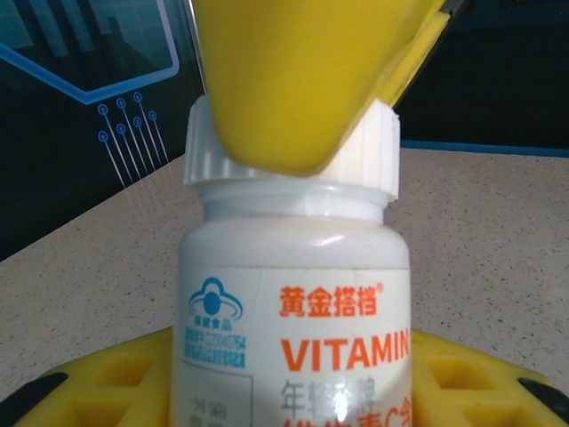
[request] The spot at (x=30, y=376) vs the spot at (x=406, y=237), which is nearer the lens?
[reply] The spot at (x=30, y=376)
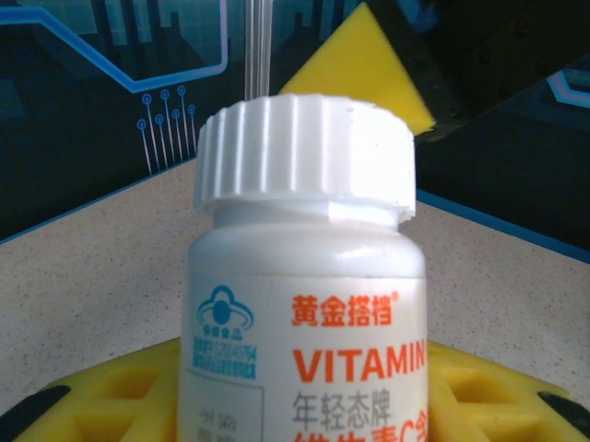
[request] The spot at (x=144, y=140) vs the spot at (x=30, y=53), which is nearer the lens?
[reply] The spot at (x=30, y=53)
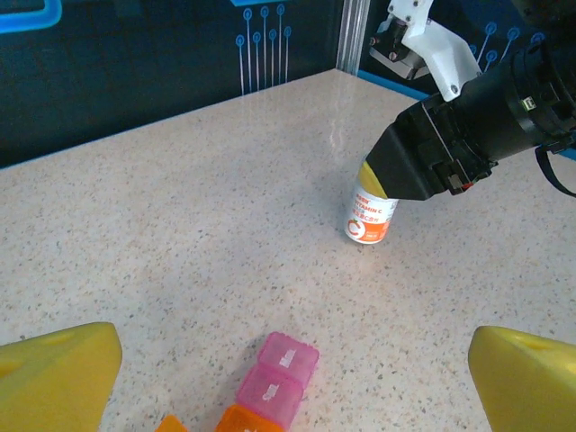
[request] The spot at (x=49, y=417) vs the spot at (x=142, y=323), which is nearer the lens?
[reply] The spot at (x=49, y=417)
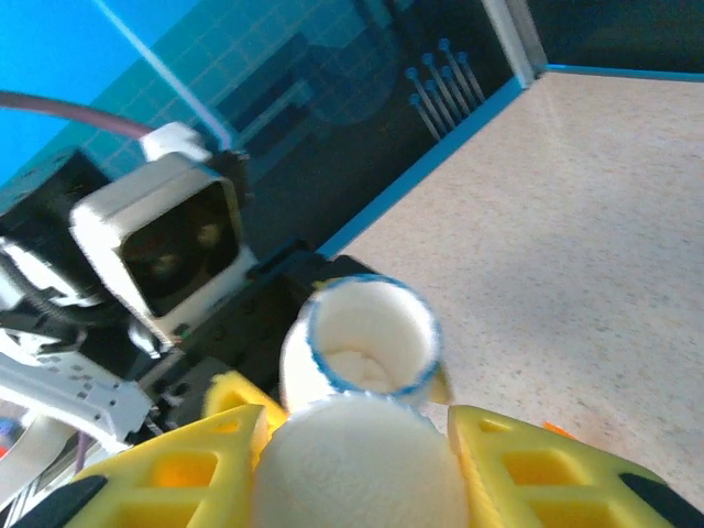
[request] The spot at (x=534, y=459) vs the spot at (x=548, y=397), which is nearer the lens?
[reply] The spot at (x=534, y=459)
